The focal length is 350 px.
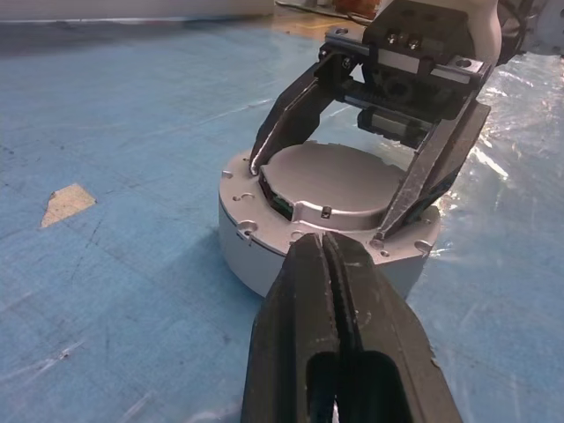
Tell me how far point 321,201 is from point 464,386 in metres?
0.084

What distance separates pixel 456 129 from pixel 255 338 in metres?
0.116

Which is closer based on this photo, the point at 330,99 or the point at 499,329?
the point at 499,329

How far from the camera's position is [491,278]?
174 mm

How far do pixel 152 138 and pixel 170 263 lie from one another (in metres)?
0.129

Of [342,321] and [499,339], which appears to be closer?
[342,321]

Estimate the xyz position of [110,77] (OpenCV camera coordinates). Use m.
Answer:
(-0.170, -0.136, 0.343)

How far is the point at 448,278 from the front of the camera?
17.0 centimetres

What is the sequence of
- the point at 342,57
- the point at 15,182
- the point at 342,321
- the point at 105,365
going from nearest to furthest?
1. the point at 342,321
2. the point at 105,365
3. the point at 342,57
4. the point at 15,182

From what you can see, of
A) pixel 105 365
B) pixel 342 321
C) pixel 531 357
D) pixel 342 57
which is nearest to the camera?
pixel 342 321

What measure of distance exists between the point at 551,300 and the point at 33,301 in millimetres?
226

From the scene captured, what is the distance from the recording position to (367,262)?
0.077 metres

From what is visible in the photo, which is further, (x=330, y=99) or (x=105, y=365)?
(x=330, y=99)

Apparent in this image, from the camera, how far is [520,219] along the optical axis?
0.736ft

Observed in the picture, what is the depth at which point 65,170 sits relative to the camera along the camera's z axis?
204 millimetres

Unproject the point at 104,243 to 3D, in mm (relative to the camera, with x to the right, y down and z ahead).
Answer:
(-81, 13, 159)

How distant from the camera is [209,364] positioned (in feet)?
0.392

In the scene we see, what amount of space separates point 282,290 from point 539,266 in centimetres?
18.0

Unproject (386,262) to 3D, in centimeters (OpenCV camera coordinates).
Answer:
(3.5, 1.6, 11.7)

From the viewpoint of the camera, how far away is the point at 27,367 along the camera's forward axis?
0.112m

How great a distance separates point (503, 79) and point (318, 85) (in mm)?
565

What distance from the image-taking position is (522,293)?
16.8cm

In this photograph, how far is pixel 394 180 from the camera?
144 millimetres
